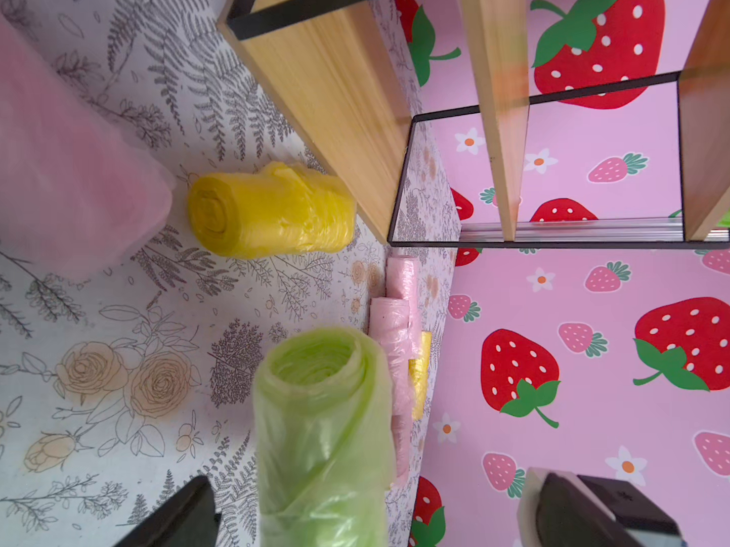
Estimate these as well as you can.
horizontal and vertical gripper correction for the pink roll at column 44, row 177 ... 4.8 inches left / 2.7 inches up.
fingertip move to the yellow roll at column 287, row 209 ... 2.7 inches left / 1.2 inches up / 7.0 inches forward.
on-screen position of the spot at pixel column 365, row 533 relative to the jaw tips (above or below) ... Below.
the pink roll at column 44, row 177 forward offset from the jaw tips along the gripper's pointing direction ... 2.5 inches.
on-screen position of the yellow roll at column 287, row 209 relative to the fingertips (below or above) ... Above.
